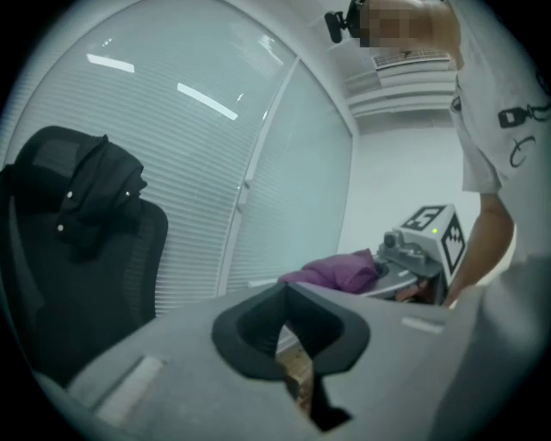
cloth pixel ... column 331, row 270
the point at column 318, row 173 camera depth ... 90.9 centimeters
